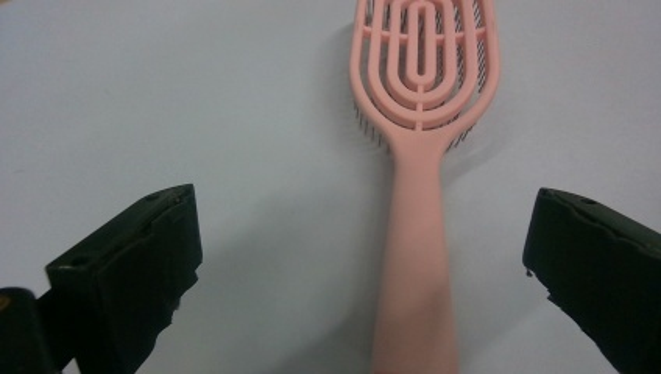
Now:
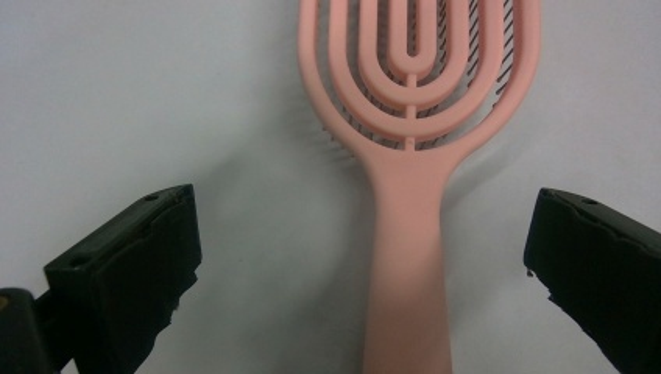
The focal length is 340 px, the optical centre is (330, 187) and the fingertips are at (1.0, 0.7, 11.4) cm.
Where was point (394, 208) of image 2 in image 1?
[407, 165]
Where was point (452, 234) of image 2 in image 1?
[453, 217]
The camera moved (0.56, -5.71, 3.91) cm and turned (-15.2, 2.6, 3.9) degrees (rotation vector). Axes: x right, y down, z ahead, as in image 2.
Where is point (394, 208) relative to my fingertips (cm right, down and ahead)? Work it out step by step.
In image 1: (407, 165)
Lens distortion: small
Without the rotation = (407, 165) rotated by (15.2, -2.6, -3.9) degrees = (390, 66)
Parallax in y = 66 - 208 = -142 px
Pixels from centre = 66 - 187 = -121 px
Depth = (focal length · move down - pixels from centre · move ahead) / parallax = (340 · (-5.71) - (-121) · 3.91) / (-142) = (-1941.4 - (-473.11)) / (-142) = -1468.29 / (-142) = 10.3 cm
Right of the camera = (x - centre x) · depth / focal length = (394 - 330) · 10.3 / 340 = 1.9 cm
Down from the camera = (y - centre y) · depth / focal length = (208 - 187) · 10.3 / 340 = 0.6 cm
From the fingertips = (right, down, depth) - fingertips = (1.9, 0.6, 10.3) - (1.0, 0.7, 11.4) = (0.9, -0.1, -1.1) cm
Between the fingers? yes
